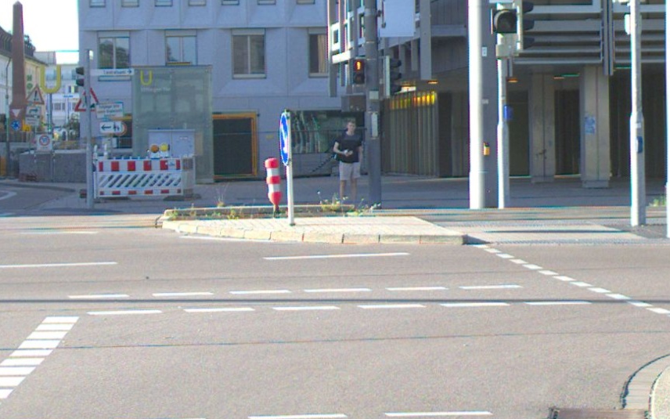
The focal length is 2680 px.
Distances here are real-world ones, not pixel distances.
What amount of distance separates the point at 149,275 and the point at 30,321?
17.1 feet

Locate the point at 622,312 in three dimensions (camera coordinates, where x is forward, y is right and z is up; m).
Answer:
(20.68, 2.22, -0.79)

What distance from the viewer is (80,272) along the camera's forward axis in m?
25.1

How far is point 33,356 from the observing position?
56.3 feet

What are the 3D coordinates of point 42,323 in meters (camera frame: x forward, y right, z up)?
(19.76, -2.15, -0.83)

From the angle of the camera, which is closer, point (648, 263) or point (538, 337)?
point (538, 337)

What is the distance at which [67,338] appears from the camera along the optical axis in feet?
60.5

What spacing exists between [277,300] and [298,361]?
5365mm

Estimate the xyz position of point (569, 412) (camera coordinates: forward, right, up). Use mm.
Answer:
(13804, 1207, -1034)

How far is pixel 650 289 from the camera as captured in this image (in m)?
22.9

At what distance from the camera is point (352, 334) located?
61.6ft

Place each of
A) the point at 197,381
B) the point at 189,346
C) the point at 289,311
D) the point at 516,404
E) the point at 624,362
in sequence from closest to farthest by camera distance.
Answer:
1. the point at 516,404
2. the point at 197,381
3. the point at 624,362
4. the point at 189,346
5. the point at 289,311

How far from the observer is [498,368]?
633 inches

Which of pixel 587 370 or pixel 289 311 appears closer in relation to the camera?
pixel 587 370

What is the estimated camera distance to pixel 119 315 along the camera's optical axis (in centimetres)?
2044

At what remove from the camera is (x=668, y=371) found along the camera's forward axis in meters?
15.9

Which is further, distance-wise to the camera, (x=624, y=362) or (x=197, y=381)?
(x=624, y=362)

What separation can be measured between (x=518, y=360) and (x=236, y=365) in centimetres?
177

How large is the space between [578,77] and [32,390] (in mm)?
60430

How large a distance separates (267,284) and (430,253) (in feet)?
13.0

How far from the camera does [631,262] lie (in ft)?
84.8

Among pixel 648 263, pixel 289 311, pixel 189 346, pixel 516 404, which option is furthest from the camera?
pixel 648 263

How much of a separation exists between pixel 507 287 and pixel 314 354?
6414 millimetres
